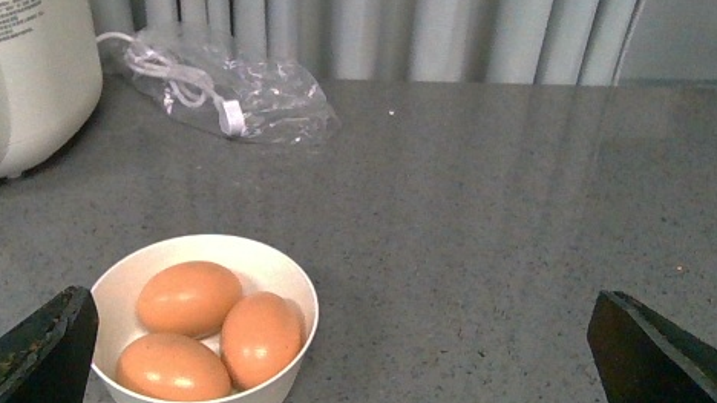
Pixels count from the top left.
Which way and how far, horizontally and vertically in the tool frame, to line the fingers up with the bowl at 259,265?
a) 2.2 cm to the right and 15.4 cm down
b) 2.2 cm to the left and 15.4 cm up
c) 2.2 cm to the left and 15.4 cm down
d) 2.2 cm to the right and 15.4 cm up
c) 2.2 cm to the left and 15.4 cm down
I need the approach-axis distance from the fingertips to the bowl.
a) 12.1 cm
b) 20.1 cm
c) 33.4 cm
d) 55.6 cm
b) 20.1 cm
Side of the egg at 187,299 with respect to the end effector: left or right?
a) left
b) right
a) left
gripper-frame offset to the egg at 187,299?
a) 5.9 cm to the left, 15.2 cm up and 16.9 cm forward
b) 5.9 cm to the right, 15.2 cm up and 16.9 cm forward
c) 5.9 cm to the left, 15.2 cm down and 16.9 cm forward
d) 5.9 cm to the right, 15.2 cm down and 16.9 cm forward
c) 5.9 cm to the left, 15.2 cm down and 16.9 cm forward
